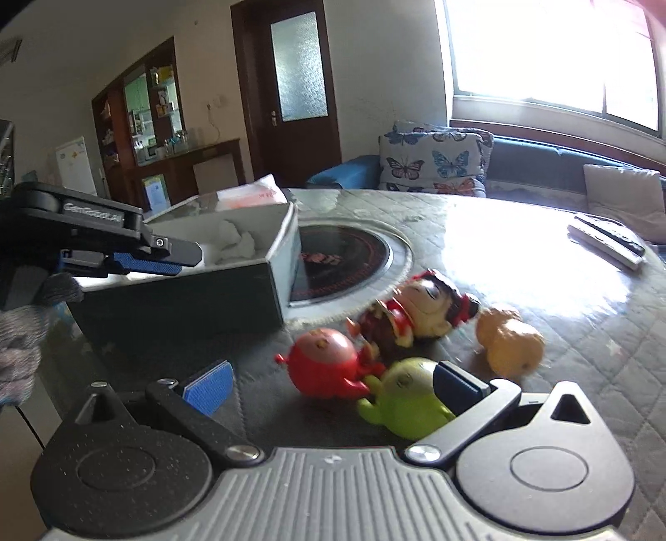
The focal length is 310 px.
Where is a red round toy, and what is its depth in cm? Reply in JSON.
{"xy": [324, 365], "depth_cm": 18.6}
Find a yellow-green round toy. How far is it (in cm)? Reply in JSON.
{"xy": [408, 406], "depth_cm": 15.8}
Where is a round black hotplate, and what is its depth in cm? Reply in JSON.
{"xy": [338, 256], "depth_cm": 41.6}
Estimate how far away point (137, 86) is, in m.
2.763
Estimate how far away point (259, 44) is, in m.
2.043
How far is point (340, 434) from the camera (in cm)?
18.6
